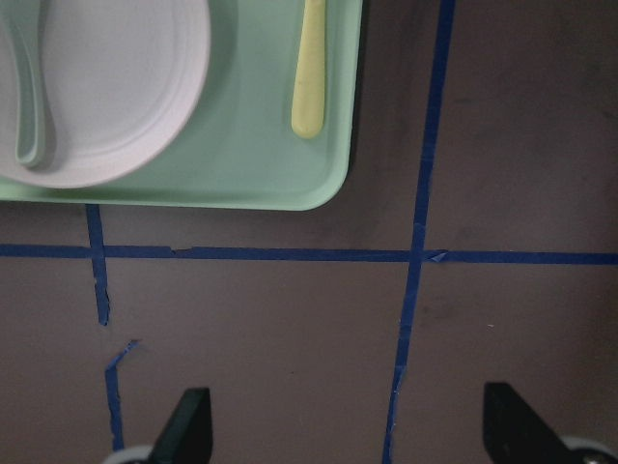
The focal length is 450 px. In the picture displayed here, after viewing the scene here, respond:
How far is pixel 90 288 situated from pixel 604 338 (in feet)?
1.407

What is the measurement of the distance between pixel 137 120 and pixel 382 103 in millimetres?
168

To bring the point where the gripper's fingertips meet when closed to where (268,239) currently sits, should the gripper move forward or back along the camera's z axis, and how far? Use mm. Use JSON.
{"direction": "forward", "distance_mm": 180}

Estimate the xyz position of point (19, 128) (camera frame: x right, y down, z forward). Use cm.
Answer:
(-19.6, -7.1, 30.0)

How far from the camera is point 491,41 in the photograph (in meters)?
0.303

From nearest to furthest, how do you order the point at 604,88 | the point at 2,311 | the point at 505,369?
the point at 604,88
the point at 2,311
the point at 505,369

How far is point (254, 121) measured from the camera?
311 mm

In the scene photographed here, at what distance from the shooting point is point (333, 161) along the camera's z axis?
317 mm

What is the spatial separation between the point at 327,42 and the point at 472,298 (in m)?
0.227

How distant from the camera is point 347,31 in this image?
292 millimetres

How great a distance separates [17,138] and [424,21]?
28.4 centimetres

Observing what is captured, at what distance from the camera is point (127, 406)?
0.381m

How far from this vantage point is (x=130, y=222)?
1.085 ft

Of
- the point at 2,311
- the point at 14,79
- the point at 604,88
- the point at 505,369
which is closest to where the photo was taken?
the point at 14,79

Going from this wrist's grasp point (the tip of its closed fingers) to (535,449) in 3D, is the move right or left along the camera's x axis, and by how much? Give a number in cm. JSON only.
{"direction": "right", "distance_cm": 4.4}

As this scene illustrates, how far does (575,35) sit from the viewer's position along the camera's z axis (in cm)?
30.5

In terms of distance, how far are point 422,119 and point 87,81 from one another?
0.750 ft

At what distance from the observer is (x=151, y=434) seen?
39.2 cm

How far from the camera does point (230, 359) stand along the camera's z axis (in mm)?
371

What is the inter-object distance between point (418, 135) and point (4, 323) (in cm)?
34.9

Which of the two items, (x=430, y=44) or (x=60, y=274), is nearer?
(x=430, y=44)

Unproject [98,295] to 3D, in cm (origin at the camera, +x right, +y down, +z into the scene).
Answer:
(-16.4, 4.8, 34.7)

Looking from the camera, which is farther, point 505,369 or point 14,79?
point 505,369

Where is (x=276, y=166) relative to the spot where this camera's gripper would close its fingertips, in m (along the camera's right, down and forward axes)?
(-0.036, -0.106, 0.161)

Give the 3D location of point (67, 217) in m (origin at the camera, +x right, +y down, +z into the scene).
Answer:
(-0.178, -0.011, 0.327)

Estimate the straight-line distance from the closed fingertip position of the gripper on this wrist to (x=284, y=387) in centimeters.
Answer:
23.7

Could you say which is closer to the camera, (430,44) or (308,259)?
(430,44)
